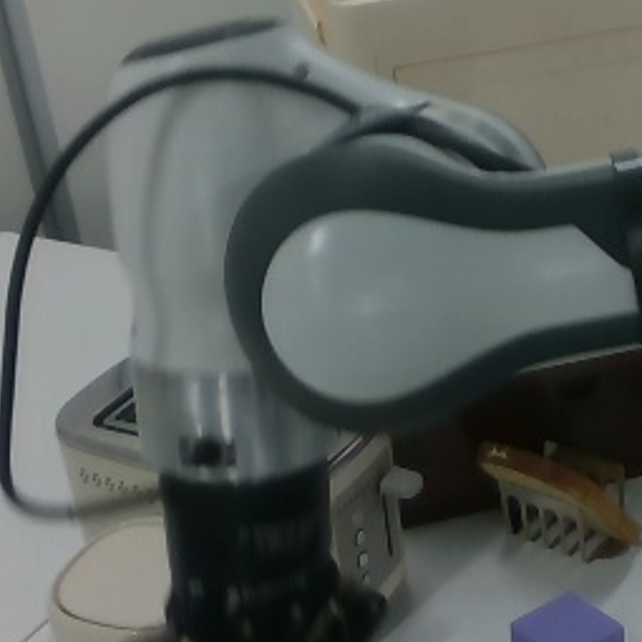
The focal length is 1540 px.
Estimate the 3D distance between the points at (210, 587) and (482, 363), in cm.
21.0
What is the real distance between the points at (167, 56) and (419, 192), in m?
0.142
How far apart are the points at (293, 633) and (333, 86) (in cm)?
25.1
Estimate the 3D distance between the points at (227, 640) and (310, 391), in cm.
20.9
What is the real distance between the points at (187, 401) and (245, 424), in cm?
2.5
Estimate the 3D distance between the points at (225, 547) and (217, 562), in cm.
0.8
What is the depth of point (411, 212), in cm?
49.7
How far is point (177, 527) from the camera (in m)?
0.664
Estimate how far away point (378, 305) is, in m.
0.498
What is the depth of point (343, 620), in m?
0.731
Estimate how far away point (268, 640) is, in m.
0.702
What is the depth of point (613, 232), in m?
0.492
